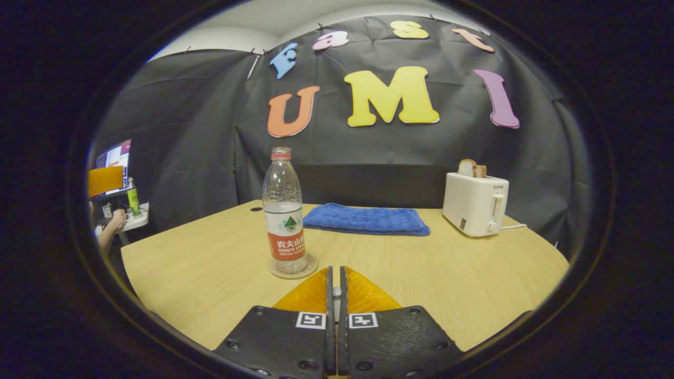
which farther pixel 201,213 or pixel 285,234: pixel 201,213
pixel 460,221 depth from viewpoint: 38.4 centimetres
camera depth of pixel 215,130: 77.3 centimetres
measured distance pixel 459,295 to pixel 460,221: 29.2 centimetres
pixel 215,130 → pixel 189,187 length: 42.8 centimetres
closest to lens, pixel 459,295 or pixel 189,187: pixel 459,295
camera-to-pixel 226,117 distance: 75.4 centimetres
